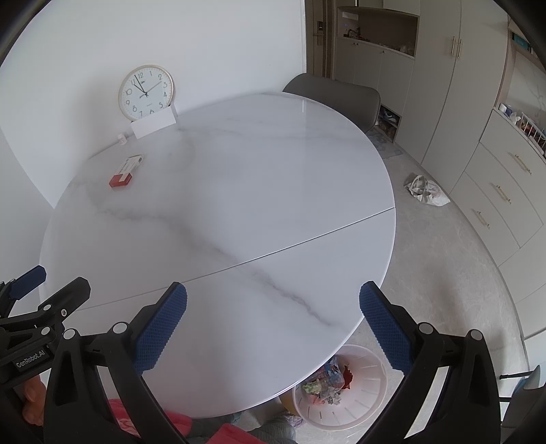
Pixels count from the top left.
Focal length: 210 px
In the depth comparison of the spot at pixel 174,270 and the table near 273,191, the closer one is the spot at pixel 174,270.
The z-distance from the camera to the spot at pixel 223,163 is 54.0 centimetres.
The 3D distance between the trash near 326,380 and the table near 273,191 comes to 60.3 centimetres.
The picture puts the trash near 326,380 at a depth of 52.6 centimetres.
